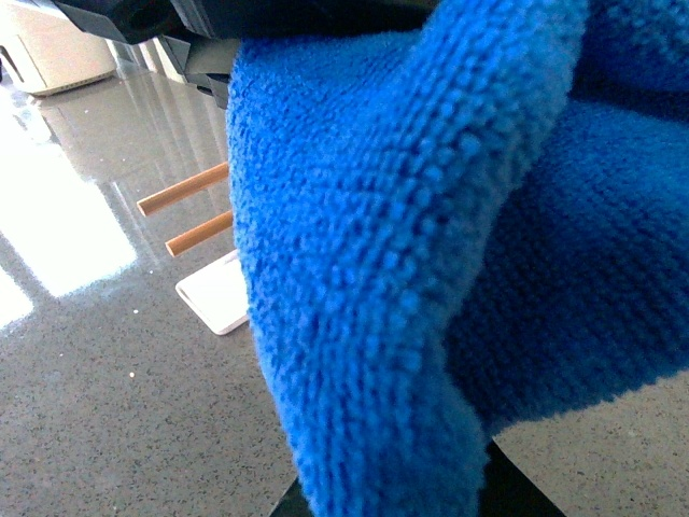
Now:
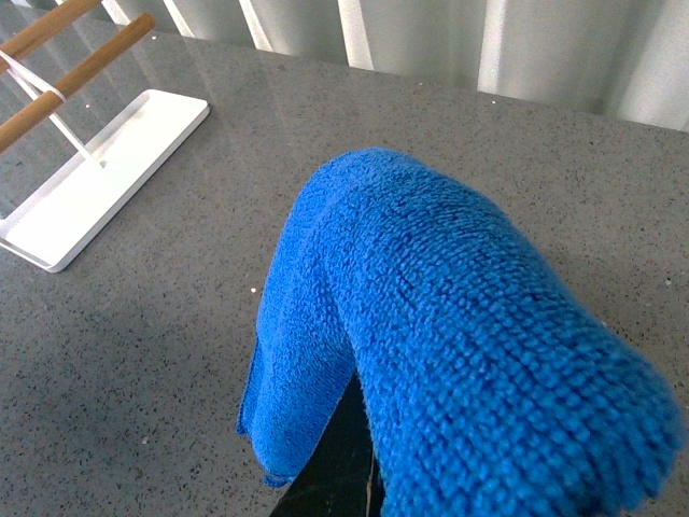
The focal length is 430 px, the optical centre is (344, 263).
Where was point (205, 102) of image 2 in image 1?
hidden
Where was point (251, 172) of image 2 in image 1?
hidden
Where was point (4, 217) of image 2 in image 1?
[188, 272]
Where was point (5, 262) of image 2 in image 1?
[180, 311]
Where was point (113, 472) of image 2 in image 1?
out of view
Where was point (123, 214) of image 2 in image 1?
hidden
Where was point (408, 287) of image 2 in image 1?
moved
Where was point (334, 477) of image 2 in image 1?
on the gripper
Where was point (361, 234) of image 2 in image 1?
moved
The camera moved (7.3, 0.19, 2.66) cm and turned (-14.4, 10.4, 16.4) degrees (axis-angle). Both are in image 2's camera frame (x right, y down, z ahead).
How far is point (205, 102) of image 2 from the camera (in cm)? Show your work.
In image 1: hidden, so can't triangulate
Depth ≈ 49.5 cm
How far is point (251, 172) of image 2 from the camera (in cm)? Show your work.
In image 1: hidden, so can't triangulate
Depth ≈ 42.8 cm
